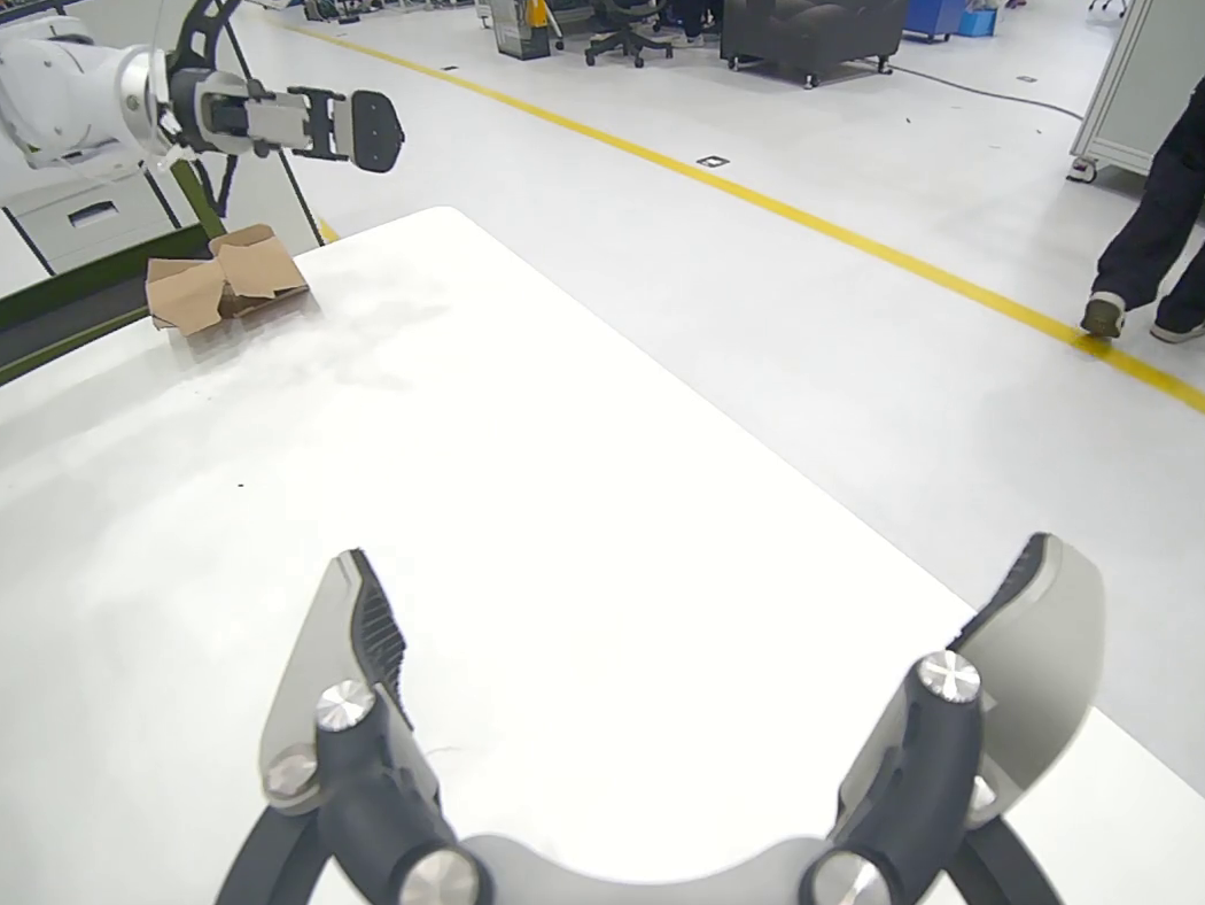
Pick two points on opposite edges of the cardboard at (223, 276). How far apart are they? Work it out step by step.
Physical size ≈ 13.8 cm
Edge pixels: (149, 306), (288, 252)
Size in pixels = √((288 − 149)² + (306 − 252)²) = 149 px
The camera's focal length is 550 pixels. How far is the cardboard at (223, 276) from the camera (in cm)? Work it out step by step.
Depth = focal length × physical size ÷ size in pixels = 550 × 13.8 ÷ 149 = 50.9 cm
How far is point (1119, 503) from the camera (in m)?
1.166
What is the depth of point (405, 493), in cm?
40.6
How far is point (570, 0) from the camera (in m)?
2.477
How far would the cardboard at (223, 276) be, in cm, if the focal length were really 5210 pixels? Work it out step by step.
Depth = focal length × physical size ÷ size in pixels = 5210 × 13.8 ÷ 149 = 482.5 cm
